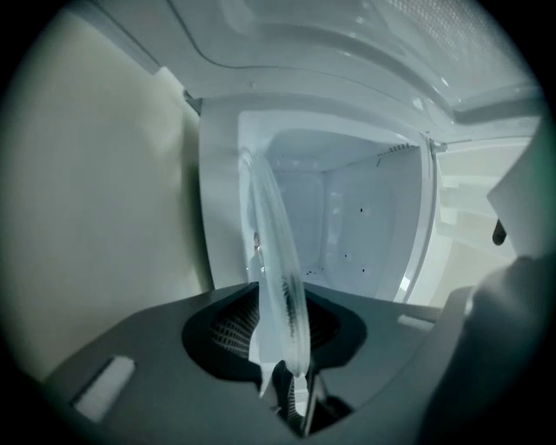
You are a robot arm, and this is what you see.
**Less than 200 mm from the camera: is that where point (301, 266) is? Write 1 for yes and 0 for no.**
0

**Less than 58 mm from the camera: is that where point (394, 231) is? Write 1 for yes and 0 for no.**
0

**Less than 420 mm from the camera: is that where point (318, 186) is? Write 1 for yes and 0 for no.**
1

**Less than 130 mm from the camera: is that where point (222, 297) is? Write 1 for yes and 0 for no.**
1

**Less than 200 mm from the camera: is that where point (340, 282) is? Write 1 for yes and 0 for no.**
0

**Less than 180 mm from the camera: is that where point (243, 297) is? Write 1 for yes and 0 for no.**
1

